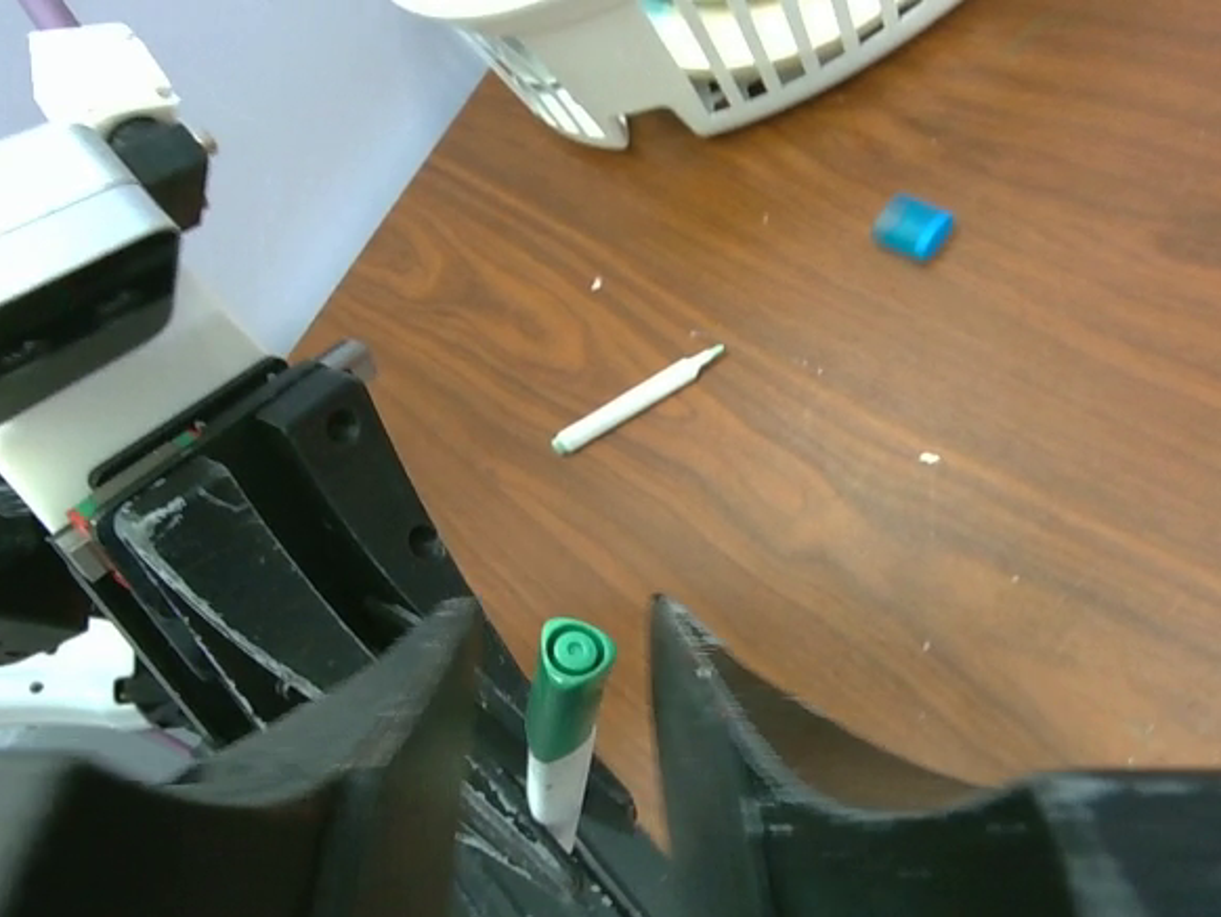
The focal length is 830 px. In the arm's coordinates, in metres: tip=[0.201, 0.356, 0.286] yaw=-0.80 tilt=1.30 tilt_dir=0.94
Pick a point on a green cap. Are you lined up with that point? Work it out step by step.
Green cap: at (567, 676)
Spot straight below the gripper: (874, 750)
Error right in the picture ≈ 0.009 m, ignoring height (the point only appears left of the landing spot because of the viewpoint)
Error up in the picture ≈ -0.015 m, ignoring height (the point only appears above the landing spot because of the viewpoint)
Picture right, in the arm's axes = (cos(yaw), sin(yaw)) = (cos(-0.80), sin(-0.80)) = (0.697, -0.717)
Picture up, in the arm's axes = (-sin(yaw), cos(yaw)) = (0.717, 0.697)
Move = error right * picture right + error up * picture up = 0.009 * (0.697, -0.717) + (-0.015) * (0.717, 0.697) = (-0.004, -0.017) m
New position = tip + move = (0.201, 0.356) + (-0.004, -0.017) = (0.197, 0.339) m
Distance to move = sqrt((-0.004)^2 + (-0.017)^2) = 0.017 m
Lined up (within 0.02 m)? 0.017 < 0.02, so yes
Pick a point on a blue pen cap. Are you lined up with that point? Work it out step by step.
Blue pen cap: at (911, 225)
Spot straight below the gripper: (874, 750)
Error right in the picture ≈ 0.055 m
Error up in the picture ≈ 0.245 m
Picture right, in the arm's axes = (cos(yaw), sin(yaw)) = (cos(-0.80), sin(-0.80)) = (0.697, -0.717)
Picture up, in the arm's axes = (-sin(yaw), cos(yaw)) = (0.717, 0.697)
Move = error right * picture right + error up * picture up = 0.055 * (0.697, -0.717) + 0.245 * (0.717, 0.697) = (0.214, 0.131) m
New position = tip + move = (0.201, 0.356) + (0.214, 0.131) = (0.415, 0.487) m
Distance to move = sqrt(0.214^2 + 0.131^2) = 0.251 m
Lined up (within 0.02 m)? 0.251 >= 0.02, so no
